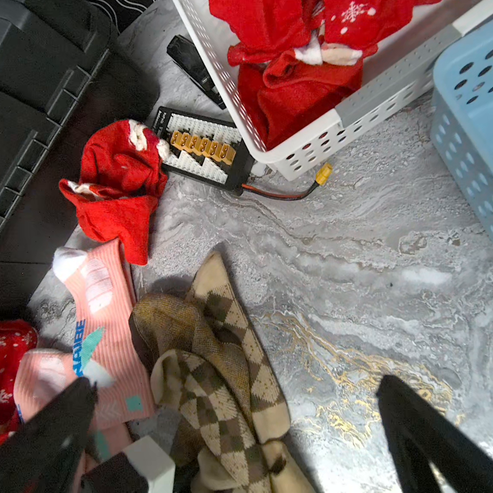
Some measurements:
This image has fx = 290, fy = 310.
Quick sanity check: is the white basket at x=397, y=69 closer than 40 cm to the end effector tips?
yes
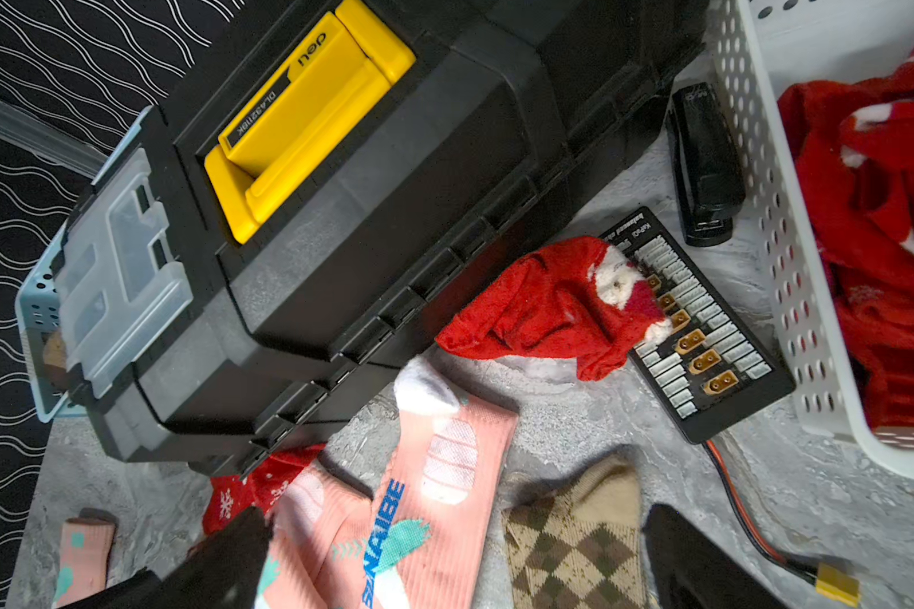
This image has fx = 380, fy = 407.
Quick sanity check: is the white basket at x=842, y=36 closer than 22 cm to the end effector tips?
no
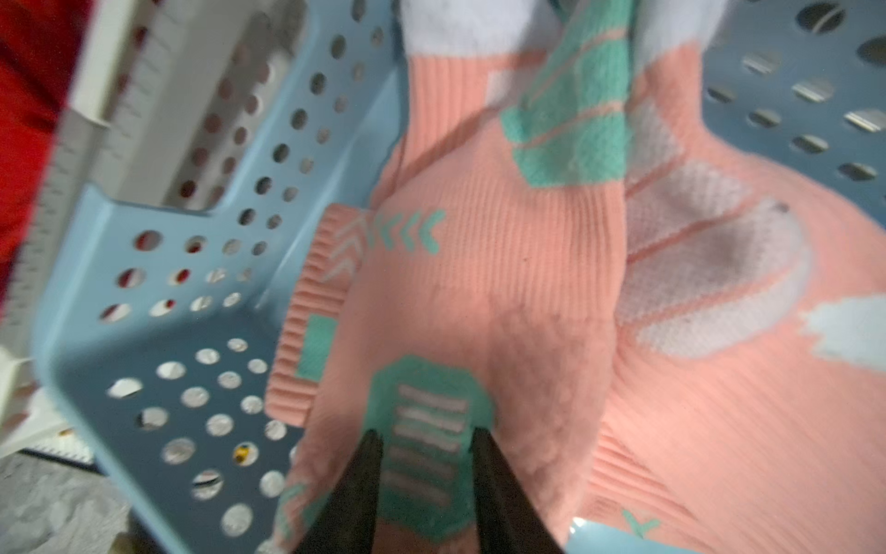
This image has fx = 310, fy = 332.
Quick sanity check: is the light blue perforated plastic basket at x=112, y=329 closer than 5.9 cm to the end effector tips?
no
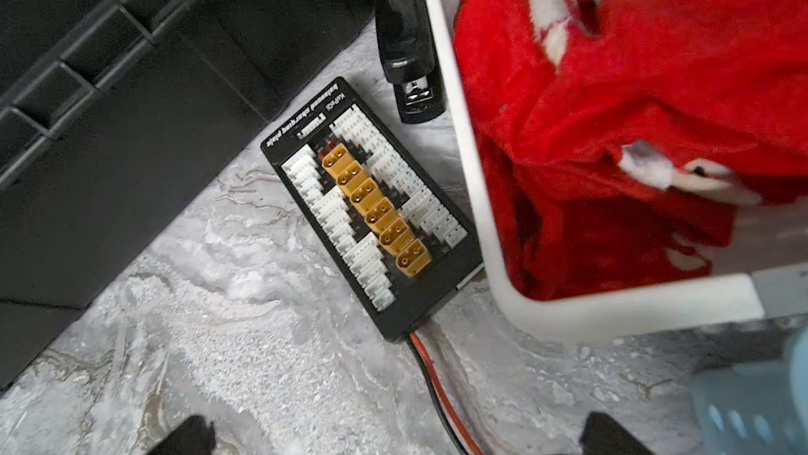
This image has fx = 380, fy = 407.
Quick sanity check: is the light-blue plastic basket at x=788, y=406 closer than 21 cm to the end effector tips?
yes
